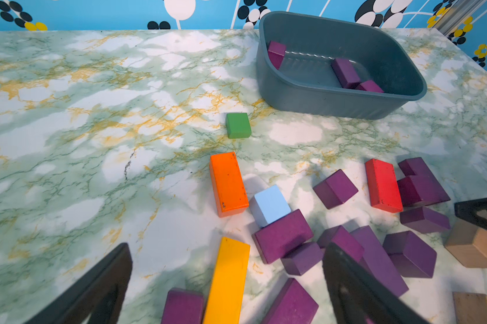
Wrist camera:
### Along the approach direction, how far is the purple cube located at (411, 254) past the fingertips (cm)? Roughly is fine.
Estimated 7 cm.

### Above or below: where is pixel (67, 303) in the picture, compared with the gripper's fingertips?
In the picture, pixel (67, 303) is below the gripper's fingertips.

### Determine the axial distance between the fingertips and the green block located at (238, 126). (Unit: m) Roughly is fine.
Approximately 0.18 m.

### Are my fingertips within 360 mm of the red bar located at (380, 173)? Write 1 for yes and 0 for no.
1

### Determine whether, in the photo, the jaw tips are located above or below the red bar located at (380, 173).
The jaw tips appear below the red bar located at (380, 173) in the photo.

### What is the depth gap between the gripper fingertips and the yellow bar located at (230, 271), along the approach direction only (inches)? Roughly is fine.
Around 2 in to go.

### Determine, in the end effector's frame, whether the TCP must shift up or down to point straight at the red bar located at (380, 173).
It's down.

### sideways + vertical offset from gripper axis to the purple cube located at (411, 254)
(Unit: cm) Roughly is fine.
Go 19 cm right and 10 cm down.

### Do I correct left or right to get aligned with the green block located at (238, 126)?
Right!

